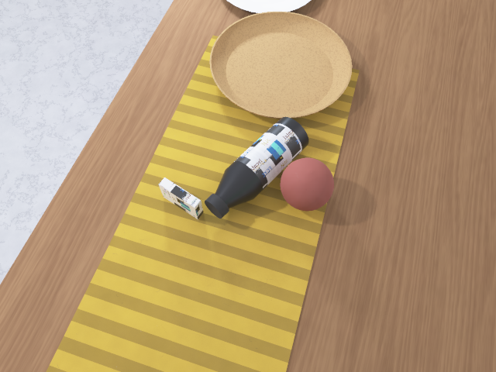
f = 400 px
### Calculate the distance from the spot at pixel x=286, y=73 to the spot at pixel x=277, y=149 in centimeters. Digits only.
17.6

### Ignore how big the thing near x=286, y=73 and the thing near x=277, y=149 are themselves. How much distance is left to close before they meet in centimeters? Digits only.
0.7

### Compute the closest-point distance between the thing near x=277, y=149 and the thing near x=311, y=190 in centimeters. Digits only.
0.6

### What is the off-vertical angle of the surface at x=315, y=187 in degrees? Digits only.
55

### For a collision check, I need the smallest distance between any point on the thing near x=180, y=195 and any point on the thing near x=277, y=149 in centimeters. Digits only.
0.4

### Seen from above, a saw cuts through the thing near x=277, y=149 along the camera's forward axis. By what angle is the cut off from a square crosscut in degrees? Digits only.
48

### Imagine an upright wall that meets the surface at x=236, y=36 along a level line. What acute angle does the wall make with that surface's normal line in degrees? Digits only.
40

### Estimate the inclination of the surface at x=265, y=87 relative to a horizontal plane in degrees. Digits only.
0

